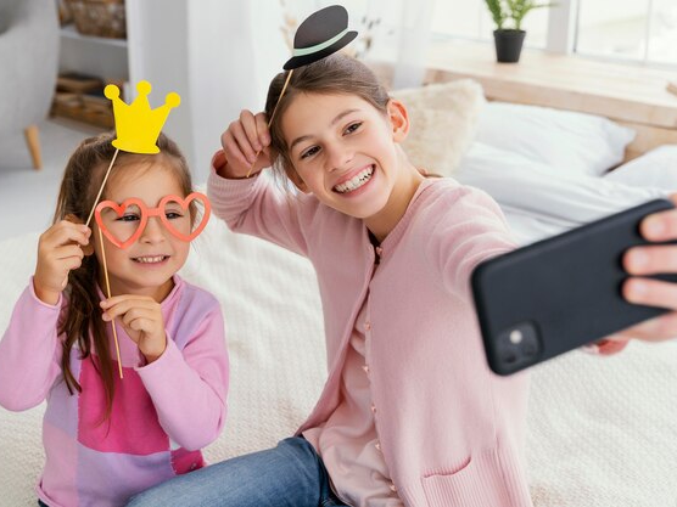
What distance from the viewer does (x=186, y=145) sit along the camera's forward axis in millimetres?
3406

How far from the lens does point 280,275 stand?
213cm

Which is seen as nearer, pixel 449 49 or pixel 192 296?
pixel 192 296

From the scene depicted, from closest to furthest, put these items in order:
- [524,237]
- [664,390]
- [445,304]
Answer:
[445,304] < [664,390] < [524,237]

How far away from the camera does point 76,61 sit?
484cm

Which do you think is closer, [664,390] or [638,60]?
[664,390]

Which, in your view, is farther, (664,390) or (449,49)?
(449,49)

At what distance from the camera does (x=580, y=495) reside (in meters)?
1.40

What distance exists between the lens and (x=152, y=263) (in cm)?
114

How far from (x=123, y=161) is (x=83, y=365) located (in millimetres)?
275

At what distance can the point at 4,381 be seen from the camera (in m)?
1.14

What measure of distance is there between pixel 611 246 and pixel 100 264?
2.37 feet

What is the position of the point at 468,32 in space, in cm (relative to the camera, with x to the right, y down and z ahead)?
(49, -84, 361)

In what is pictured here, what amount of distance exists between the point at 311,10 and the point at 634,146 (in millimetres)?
1095

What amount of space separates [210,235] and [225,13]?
119 centimetres

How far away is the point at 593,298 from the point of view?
2.29 ft

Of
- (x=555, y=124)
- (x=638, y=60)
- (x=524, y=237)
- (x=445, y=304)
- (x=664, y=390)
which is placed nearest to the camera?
(x=445, y=304)

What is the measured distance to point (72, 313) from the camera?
47.8 inches

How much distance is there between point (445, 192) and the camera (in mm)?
1142

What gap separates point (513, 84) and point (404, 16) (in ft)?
1.33

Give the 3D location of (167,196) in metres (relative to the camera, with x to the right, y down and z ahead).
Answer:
(-0.20, -0.07, 1.13)

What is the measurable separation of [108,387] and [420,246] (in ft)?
1.42

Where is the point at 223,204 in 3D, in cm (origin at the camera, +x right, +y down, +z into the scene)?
(-17, -7, 142)
